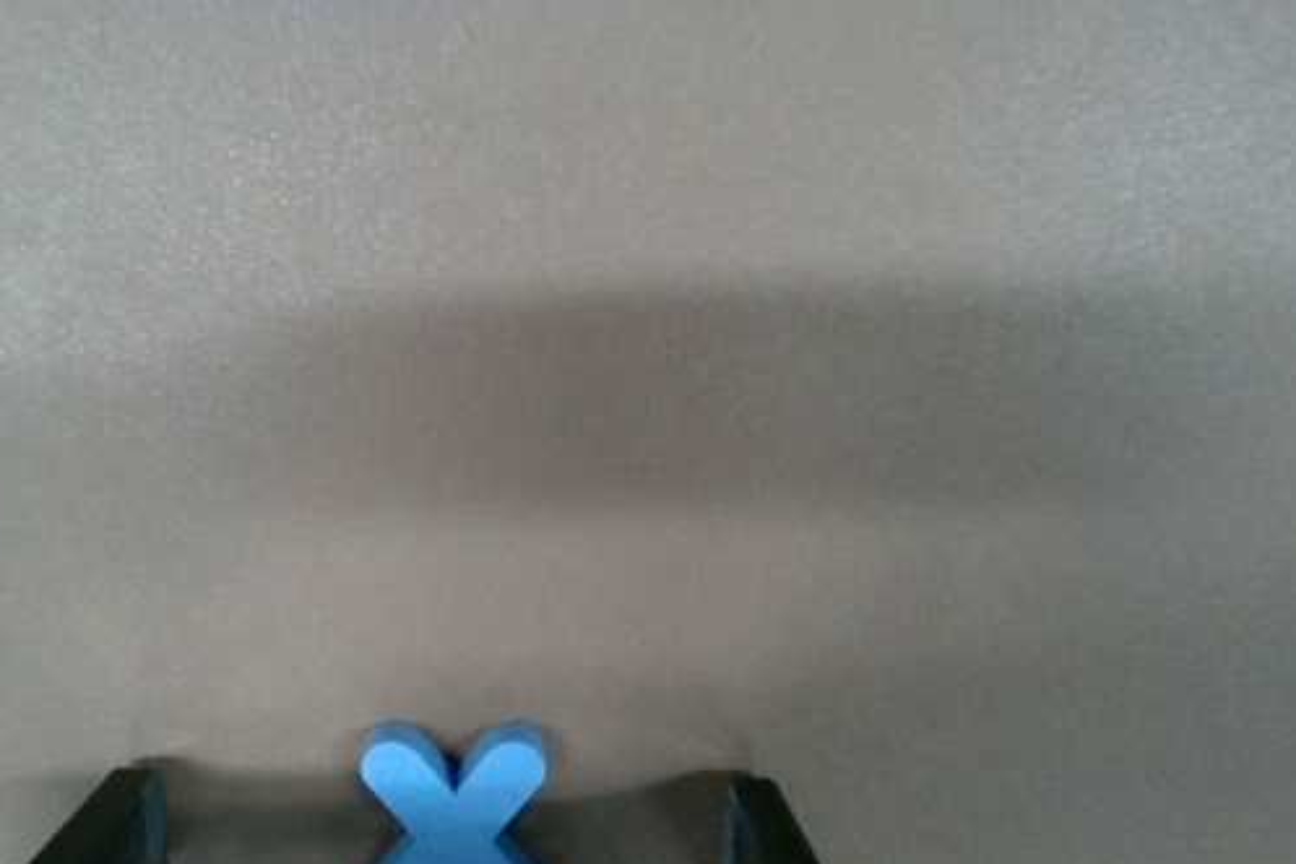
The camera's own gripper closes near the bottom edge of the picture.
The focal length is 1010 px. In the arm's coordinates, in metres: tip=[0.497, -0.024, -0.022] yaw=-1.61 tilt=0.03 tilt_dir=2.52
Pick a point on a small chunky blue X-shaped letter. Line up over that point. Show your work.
Small chunky blue X-shaped letter: pixel (456, 847)
Where the gripper would land: (444, 829)
Offset right in the image ≈ 0.004 m
Offset up in the image ≈ 0.009 m
Image right, in the arm's axes = (cos(yaw), sin(yaw)) = (cos(-1.61), sin(-1.61)) = (-0.039, -0.999)
Image up, in the arm's axes = (-sin(yaw), cos(yaw)) = (0.999, -0.039)
Move = offset right * image right + offset up * image up = 0.004 * (-0.039, -0.999) + 0.009 * (0.999, -0.039) = (0.009, -0.004) m
New position = tip + move = (0.497, -0.024) + (0.009, -0.004) = (0.506, -0.028) m
Distance to move = sqrt(0.009^2 + (-0.004)^2) = 0.010 m
Already lined up (within 0.02 m)? 0.010 < 0.02, so yes
